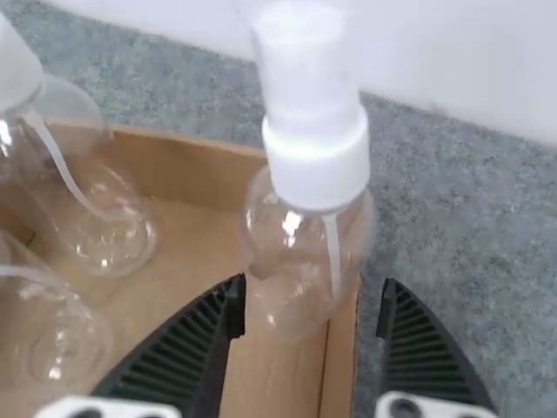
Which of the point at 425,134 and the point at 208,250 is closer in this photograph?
the point at 208,250

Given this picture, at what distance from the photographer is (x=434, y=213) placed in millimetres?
225

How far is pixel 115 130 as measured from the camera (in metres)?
0.171

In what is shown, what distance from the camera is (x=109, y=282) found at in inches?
7.39

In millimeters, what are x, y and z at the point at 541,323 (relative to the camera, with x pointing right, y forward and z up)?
(128, 197, -57)

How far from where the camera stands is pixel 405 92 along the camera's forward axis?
0.888 ft

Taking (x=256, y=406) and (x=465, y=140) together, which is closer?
(x=256, y=406)

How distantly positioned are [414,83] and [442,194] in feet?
0.268

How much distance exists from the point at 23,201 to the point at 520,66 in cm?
27.8

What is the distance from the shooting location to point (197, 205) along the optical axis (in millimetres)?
214

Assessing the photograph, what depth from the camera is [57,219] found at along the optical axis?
203 mm

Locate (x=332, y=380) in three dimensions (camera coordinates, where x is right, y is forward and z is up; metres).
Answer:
(0.018, 0.152, -0.066)

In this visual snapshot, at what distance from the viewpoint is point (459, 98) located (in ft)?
0.860

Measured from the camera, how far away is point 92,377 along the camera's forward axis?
0.167 metres

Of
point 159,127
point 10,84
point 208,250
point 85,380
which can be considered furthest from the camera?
point 159,127

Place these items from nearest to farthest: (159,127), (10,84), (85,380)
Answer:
(10,84) → (85,380) → (159,127)

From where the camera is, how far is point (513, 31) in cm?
21.7

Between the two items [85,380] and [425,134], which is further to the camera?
[425,134]

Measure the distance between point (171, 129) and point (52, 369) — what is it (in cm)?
14.2

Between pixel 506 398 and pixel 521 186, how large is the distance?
125 millimetres

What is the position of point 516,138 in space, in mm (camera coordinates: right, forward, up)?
(151, 259, 47)

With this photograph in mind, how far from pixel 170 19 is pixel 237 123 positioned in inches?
4.04

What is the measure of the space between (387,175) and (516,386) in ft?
0.409
